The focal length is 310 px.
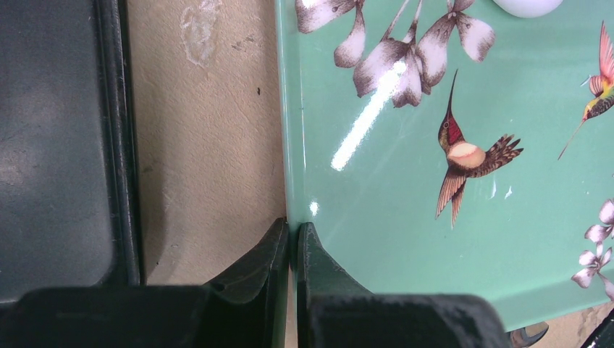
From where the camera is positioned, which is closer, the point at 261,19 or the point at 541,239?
the point at 261,19

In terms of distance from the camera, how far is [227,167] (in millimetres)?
139

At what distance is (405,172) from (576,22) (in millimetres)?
121

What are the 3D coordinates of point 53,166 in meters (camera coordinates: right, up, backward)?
(-0.100, 0.004, -0.118)

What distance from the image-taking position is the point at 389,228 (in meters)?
0.171

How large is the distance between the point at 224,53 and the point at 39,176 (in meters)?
0.086

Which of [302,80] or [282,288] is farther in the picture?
[302,80]

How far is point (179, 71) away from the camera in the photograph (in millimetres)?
123

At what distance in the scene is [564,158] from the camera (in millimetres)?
192

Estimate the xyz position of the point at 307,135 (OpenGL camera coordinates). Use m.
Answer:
(-0.002, 0.019, -0.143)

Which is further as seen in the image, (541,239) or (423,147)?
(541,239)

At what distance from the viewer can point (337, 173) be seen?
6.00 inches

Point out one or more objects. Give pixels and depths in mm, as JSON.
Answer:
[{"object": "black tray", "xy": [51, 145], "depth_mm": 116}]

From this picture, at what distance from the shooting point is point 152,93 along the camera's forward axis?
0.402 feet

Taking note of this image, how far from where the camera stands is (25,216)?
121mm

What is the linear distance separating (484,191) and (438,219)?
0.033 meters

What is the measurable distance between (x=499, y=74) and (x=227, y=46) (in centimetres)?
13.7

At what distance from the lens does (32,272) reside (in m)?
0.127
